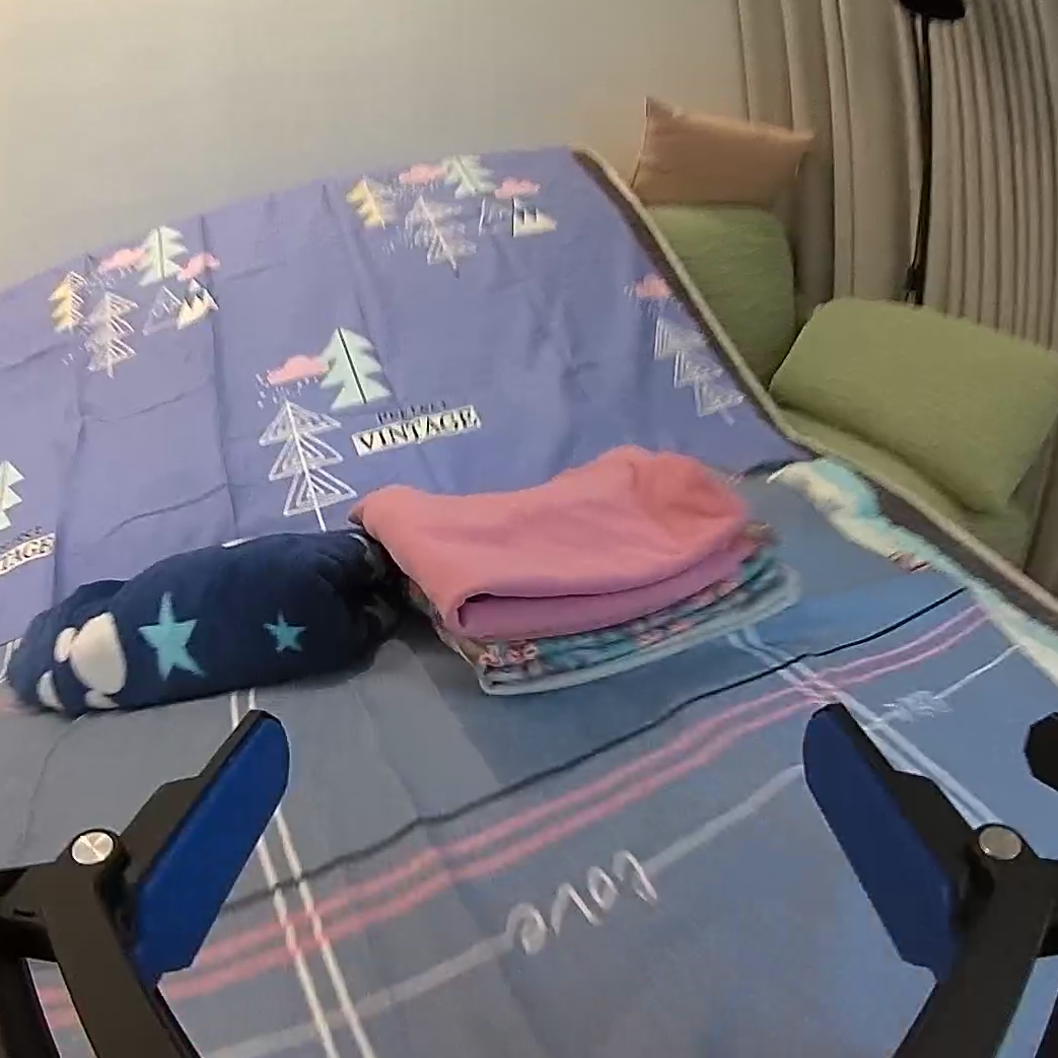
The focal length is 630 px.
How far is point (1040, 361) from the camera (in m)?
0.690
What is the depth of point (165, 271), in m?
0.848
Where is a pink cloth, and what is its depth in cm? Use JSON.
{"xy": [629, 533], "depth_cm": 36.1}
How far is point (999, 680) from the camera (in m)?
0.366
